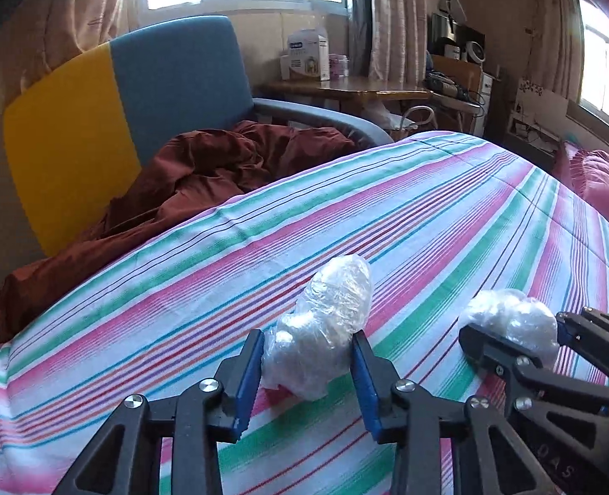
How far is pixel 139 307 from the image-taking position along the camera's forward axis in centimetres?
15.3

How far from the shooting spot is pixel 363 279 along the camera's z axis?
12.0 cm

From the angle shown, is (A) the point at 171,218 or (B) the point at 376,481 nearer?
(B) the point at 376,481

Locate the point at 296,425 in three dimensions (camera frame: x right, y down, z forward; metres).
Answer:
(-0.004, 0.083, 0.100)

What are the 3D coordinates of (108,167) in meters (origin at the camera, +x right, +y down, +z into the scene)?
(-0.501, -0.217, 0.501)

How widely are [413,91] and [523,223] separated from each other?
31.21 inches

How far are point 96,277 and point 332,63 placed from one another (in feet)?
3.666

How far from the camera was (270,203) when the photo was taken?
23.6 centimetres

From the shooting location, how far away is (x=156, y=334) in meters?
0.137

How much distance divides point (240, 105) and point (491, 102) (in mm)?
2083

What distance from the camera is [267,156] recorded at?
0.440 metres

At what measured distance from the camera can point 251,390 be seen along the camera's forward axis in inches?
3.16

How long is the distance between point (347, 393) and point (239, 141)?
40.6 centimetres

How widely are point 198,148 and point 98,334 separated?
1.015 feet

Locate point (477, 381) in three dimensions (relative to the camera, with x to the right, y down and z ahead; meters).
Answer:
(0.097, 0.072, 0.106)

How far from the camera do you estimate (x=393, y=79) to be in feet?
3.754

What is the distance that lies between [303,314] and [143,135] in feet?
2.219

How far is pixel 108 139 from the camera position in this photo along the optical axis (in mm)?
473

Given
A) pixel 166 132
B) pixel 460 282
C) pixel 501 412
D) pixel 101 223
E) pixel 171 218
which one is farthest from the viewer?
pixel 166 132

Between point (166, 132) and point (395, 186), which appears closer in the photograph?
point (395, 186)

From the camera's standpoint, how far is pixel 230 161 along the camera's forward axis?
1.285 ft

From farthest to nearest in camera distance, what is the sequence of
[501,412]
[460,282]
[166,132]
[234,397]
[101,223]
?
[166,132] → [101,223] → [460,282] → [501,412] → [234,397]

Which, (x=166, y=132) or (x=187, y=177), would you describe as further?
(x=166, y=132)
